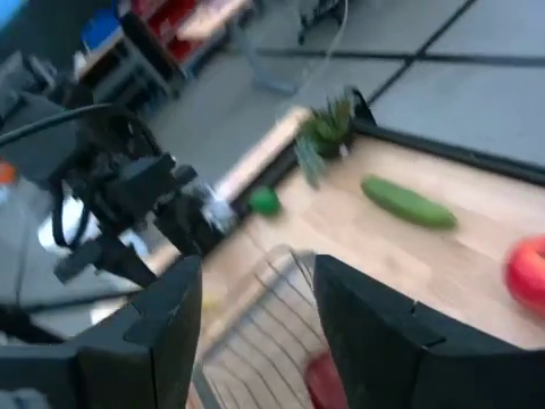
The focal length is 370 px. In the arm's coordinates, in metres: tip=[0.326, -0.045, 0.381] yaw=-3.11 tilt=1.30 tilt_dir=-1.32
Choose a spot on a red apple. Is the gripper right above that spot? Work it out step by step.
Red apple: at (544, 268)
Going straight down, the gripper lands: below the picture
Offset right in the picture ~ 0.119 m
Offset up in the picture ~ 0.151 m
Picture right, in the arm's axes = (cos(yaw), sin(yaw)) = (cos(-3.11), sin(-3.11)) = (-1.000, -0.032)
Picture up, in the arm's axes = (-sin(yaw), cos(yaw)) = (0.032, -1.000)
Move = offset right * picture right + offset up * picture up = 0.119 * (-1.000, -0.032) + 0.151 * (0.032, -1.000) = (-0.114, -0.155) m
Goal = tip + move = (0.326, -0.045) + (-0.114, -0.155) = (0.212, -0.200) m
Length of the move = sqrt((-0.114)**2 + (-0.155)**2) = 0.192 m
Lined up (within 0.02 m)? 0.192 >= 0.02, so no
